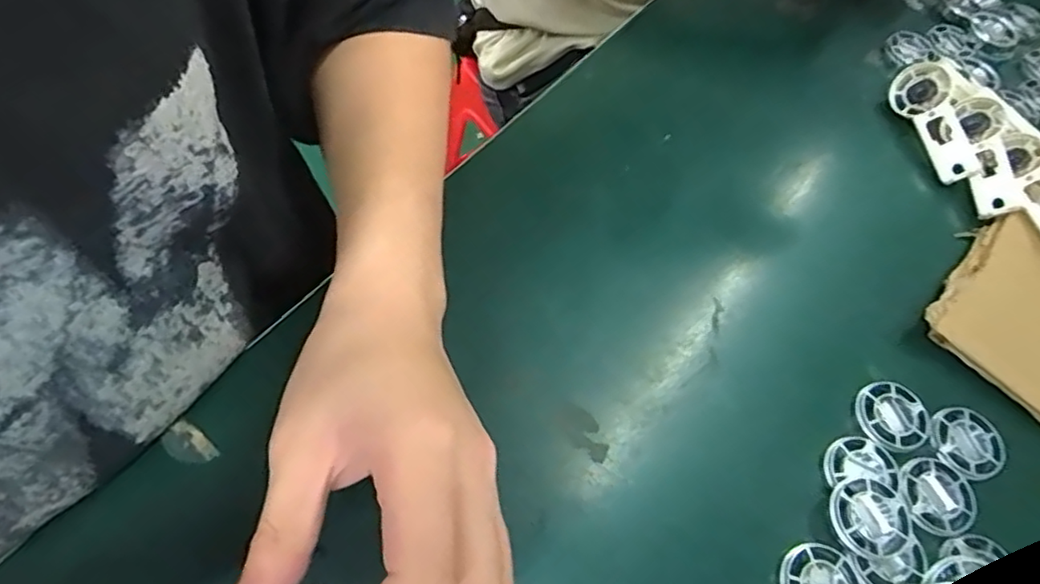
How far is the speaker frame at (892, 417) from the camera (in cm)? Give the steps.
Edges: (855, 416), (929, 416)
Actual span ≈ 4.1 cm
Span in the image = 929 - 855 = 74 px
Focal length ≈ 620 px
Distance from the camera = focal length * actual span / span in the image = 620 * 4.1 / 74 = 34.4 cm
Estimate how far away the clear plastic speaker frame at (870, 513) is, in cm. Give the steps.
Edges: (830, 519), (909, 519)
Actual span ≈ 4.0 cm
Span in the image = 909 - 830 = 79 px
Distance from the camera = focal length * actual span / span in the image = 620 * 4.0 / 79 = 31.4 cm
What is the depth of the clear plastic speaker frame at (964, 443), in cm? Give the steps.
Edges: (930, 443), (1004, 443)
Actual span ≈ 4.1 cm
Span in the image = 1004 - 930 = 74 px
Distance from the camera = focal length * actual span / span in the image = 620 * 4.1 / 74 = 34.4 cm
